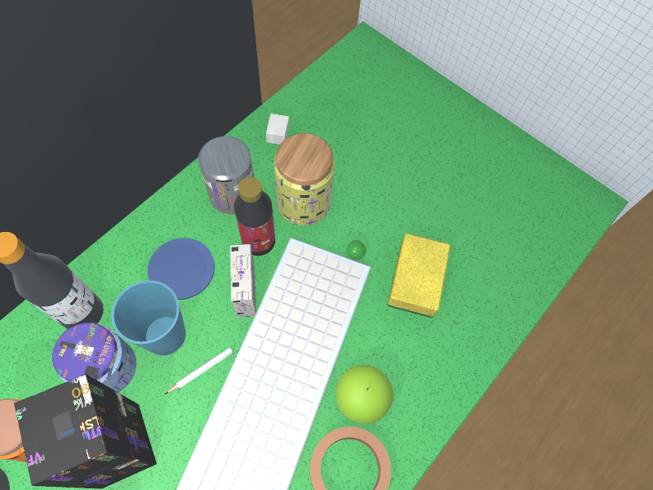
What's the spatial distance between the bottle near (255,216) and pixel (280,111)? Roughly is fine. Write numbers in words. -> twenty-nine centimetres
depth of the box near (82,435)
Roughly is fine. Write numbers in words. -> fifty-three centimetres
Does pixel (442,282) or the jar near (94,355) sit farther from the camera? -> pixel (442,282)
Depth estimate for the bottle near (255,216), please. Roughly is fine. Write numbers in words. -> seventy-three centimetres
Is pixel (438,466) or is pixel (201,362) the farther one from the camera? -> pixel (438,466)
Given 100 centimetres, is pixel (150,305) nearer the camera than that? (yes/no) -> yes
